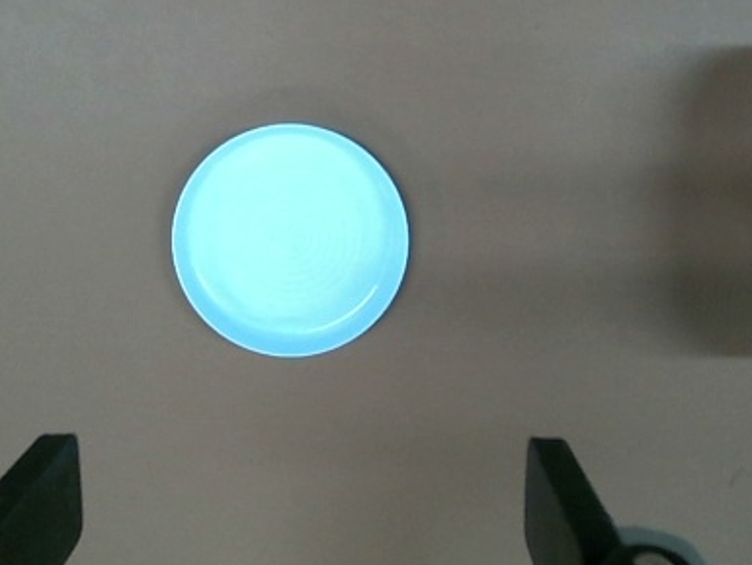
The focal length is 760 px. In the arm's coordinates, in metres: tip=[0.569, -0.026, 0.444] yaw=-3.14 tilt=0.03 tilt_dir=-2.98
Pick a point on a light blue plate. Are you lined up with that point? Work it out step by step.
Light blue plate: pixel (290, 239)
Spot straight below the gripper: (320, 225)
Offset right in the picture ≈ -0.025 m
Offset up in the picture ≈ -0.011 m
Picture right, in the arm's axes = (cos(yaw), sin(yaw)) = (cos(-3.14), sin(-3.14)) = (-1.000, -0.002)
Picture up, in the arm's axes = (-sin(yaw), cos(yaw)) = (0.002, -1.000)
Move = offset right × picture right + offset up × picture up = -0.025 × (-1.000, -0.002) + (-0.011) × (0.002, -1.000) = (0.025, 0.011) m
New position = tip + move = (0.569, -0.026) + (0.025, 0.011) = (0.594, -0.015) m
Length of the move = √(0.025² + 0.011²) = 0.027 m
Lined up (within 0.02 m)? 0.027 ≥ 0.02, so no
